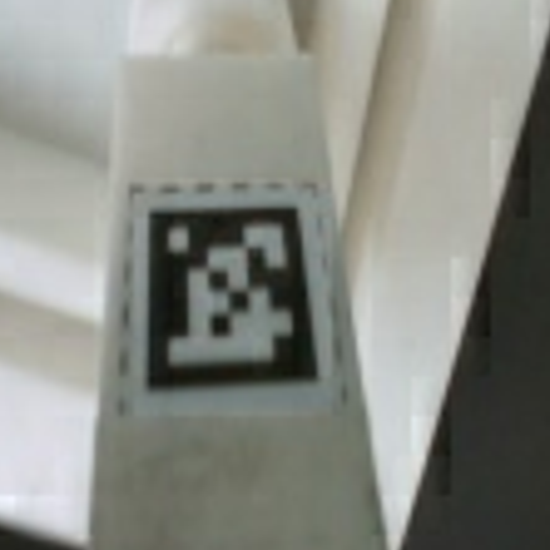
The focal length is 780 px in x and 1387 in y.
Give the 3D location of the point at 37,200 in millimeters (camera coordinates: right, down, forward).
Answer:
(-46, -8, 152)

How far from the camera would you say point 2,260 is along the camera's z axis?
0.14 m

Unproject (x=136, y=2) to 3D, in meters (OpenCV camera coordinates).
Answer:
(-0.026, -0.029, 0.151)

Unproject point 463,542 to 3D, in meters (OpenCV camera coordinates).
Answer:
(0.049, 0.039, 0.201)

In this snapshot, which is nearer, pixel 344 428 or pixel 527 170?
pixel 344 428

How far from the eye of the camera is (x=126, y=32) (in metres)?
0.16

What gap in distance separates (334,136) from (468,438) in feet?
0.22

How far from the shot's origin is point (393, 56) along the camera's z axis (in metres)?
0.15

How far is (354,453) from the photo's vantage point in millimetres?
84

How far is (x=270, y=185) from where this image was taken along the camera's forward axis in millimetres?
107

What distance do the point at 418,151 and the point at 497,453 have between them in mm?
67

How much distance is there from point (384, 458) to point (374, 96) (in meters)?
0.04

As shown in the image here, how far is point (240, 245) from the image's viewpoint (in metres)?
0.10

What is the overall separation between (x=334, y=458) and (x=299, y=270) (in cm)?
1.9

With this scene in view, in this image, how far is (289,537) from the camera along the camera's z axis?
0.257ft

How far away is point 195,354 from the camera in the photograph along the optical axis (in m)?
0.09

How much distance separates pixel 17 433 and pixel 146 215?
0.06 meters

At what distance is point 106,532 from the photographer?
7.7 centimetres

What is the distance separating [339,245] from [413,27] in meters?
0.05

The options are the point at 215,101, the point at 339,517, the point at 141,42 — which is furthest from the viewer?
the point at 141,42

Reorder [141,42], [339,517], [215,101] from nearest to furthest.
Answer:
[339,517]
[215,101]
[141,42]

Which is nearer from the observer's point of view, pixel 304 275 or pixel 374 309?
pixel 304 275

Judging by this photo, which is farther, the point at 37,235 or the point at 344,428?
the point at 37,235
